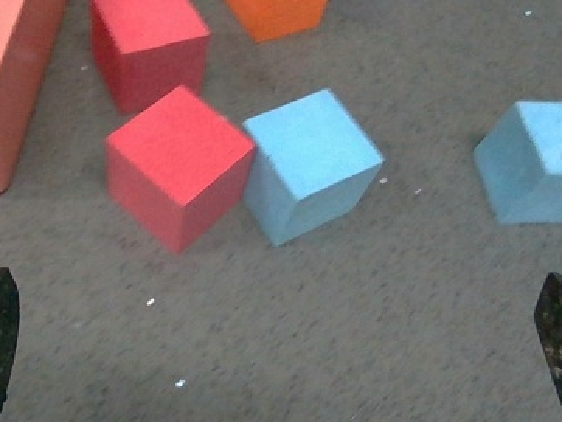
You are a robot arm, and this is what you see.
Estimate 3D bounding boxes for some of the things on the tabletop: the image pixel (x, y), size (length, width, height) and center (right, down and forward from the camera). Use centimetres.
- red cube: [179, 165]; [6.4, 6.2, 6.0]; [-6.0, -1.8, 35.8] cm
- light blue cube: [312, 163]; [6.7, 6.2, 5.9]; [1.1, -2.1, 38.0] cm

